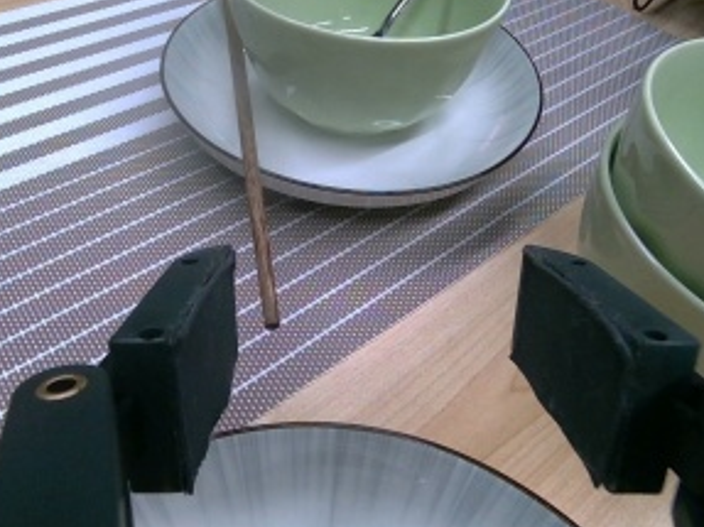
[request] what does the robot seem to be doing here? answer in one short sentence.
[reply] it seems to be handling dishes on a table, maybe setting or clearing it.
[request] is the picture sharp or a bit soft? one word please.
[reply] soft
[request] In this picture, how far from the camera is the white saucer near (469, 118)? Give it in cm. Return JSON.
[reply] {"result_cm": 26.8}
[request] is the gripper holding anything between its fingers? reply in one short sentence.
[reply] no, the gripper is open and empty.
